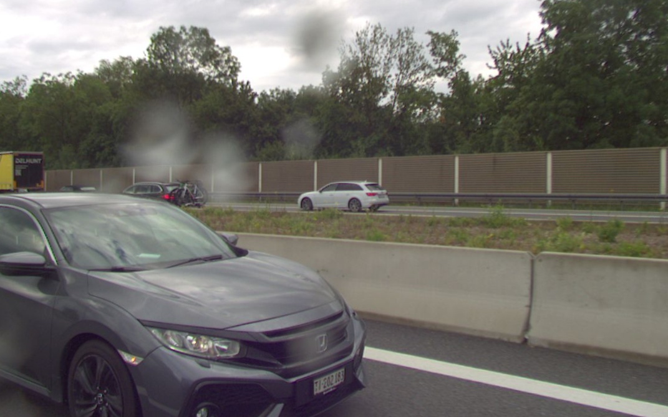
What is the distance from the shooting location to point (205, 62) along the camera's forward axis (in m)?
56.3

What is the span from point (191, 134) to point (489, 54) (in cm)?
2820

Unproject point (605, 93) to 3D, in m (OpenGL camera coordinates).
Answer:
(14.16, 5.94, -34.23)

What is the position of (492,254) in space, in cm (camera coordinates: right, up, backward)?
(149, -42, -616)

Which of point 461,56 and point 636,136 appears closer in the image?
point 636,136

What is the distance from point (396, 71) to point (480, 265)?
1727 inches

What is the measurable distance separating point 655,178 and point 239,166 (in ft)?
96.8

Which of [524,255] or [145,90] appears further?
[145,90]

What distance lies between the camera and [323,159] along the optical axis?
4308 centimetres

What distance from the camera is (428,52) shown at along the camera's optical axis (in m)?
40.4

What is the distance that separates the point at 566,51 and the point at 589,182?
7.71 m

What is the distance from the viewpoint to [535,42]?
40332 mm

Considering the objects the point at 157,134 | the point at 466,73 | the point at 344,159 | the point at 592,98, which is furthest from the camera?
the point at 157,134

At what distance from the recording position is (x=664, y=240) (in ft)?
25.4

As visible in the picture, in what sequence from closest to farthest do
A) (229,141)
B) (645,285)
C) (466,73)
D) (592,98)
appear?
1. (645,285)
2. (592,98)
3. (466,73)
4. (229,141)

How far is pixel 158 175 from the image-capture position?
51.0 m

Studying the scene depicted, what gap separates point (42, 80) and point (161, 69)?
52.0 feet

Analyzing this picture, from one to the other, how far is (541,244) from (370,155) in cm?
3771

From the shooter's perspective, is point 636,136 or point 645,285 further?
point 636,136

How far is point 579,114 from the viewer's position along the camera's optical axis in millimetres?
34445

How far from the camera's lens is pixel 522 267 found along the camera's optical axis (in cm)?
601

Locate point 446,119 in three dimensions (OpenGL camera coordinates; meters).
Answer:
(8.69, 6.87, -49.82)

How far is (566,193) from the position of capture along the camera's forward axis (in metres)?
32.5
